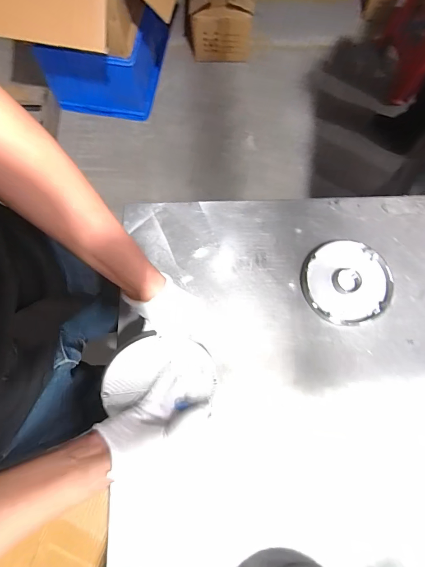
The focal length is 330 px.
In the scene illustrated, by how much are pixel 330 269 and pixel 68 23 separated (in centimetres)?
116.4

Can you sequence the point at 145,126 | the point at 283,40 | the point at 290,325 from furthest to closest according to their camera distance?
the point at 283,40, the point at 145,126, the point at 290,325

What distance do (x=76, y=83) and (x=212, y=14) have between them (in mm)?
647

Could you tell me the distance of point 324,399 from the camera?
0.502 meters

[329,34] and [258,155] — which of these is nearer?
[258,155]

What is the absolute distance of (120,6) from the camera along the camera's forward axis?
1082 mm

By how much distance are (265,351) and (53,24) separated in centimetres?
123.7

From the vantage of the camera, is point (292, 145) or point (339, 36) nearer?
point (292, 145)

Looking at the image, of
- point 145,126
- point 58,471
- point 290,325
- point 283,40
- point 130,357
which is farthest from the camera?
point 283,40

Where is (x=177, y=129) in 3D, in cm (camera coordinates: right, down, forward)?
(-16.2, -70.2, 152.9)

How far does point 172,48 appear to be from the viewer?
164.5cm

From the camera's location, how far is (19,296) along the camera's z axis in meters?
0.302

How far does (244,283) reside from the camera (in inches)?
21.89

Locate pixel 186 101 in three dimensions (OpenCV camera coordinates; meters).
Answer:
(-0.120, -0.841, 1.550)

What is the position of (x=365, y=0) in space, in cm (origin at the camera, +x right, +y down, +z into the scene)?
(80.8, -149.9, 177.2)

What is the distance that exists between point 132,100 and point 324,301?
4.437ft

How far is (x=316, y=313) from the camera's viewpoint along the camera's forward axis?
0.546m

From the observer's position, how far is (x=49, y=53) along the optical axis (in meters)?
1.385

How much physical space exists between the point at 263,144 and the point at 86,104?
820 mm

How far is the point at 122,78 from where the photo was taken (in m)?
1.415

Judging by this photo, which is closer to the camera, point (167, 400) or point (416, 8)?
point (167, 400)

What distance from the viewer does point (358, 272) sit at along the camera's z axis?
551 millimetres

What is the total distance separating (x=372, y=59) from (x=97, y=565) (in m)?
2.255
